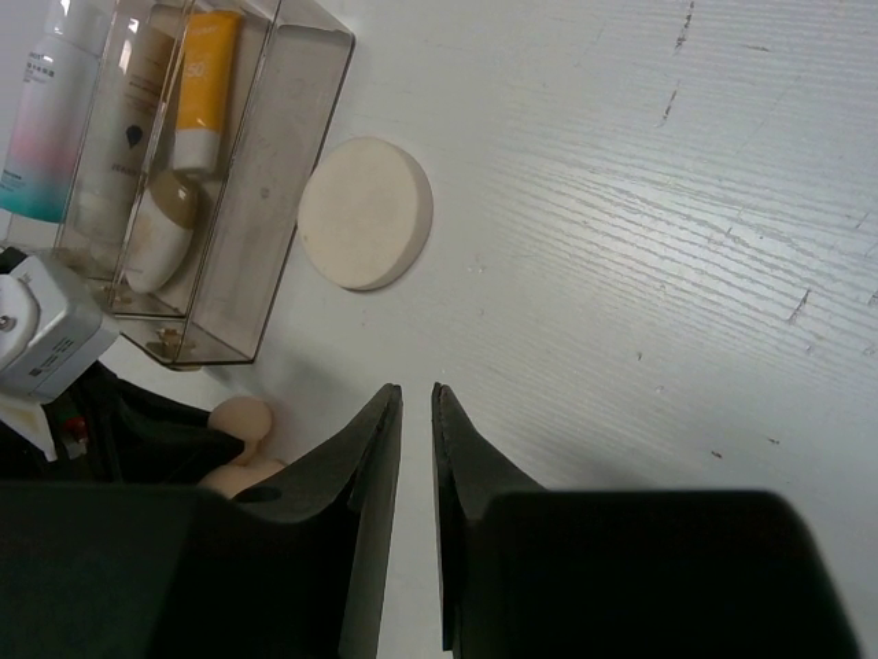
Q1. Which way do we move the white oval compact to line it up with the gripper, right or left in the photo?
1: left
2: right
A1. 2

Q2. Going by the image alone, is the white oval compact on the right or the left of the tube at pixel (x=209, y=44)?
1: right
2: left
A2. 1

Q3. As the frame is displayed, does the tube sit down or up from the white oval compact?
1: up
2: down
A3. 1

